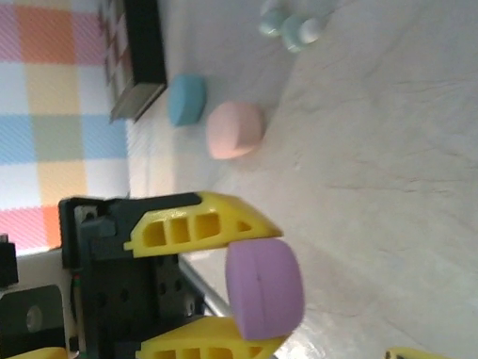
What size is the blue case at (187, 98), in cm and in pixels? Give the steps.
True size ≈ 4.8 cm
Endpoints: (187, 74), (187, 124)
Size in pixels = 124 - 74 = 50 px
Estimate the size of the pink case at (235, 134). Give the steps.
True size ≈ 4.3 cm
Endpoints: (235, 101), (235, 157)
Size in pixels = 157 - 101 = 56 px
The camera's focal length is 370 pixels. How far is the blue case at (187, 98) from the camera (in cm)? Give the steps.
Distance from the camera = focal length · true size / size in pixels = 370 · 4.8 / 50 = 35.5 cm
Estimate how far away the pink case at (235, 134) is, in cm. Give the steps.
Distance from the camera = focal length · true size / size in pixels = 370 · 4.3 / 56 = 28.4 cm
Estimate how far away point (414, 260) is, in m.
0.181
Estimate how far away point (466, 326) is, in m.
0.162
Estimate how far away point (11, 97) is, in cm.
64.5
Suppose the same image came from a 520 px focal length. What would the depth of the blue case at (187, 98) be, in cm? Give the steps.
Distance from the camera = focal length · true size / size in pixels = 520 · 4.8 / 50 = 49.9 cm
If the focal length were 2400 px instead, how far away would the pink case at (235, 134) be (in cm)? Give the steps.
Distance from the camera = focal length · true size / size in pixels = 2400 · 4.3 / 56 = 184.3 cm
